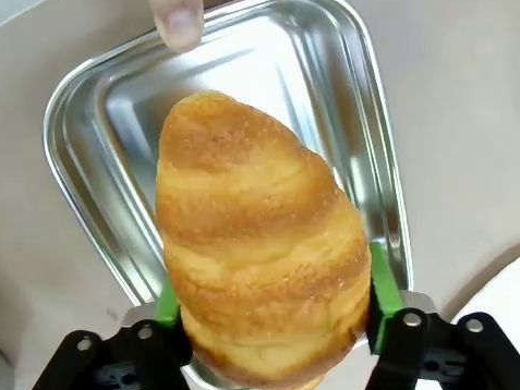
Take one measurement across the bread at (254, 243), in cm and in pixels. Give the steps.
Actual size ~ 5.5 cm
Edge pixels: (166, 264), (362, 218)
Apparent size = sqrt((362 - 166)**2 + (264 - 218)**2) = 201 px
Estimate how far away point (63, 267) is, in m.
0.203
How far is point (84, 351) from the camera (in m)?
0.092
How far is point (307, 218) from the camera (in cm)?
9.3
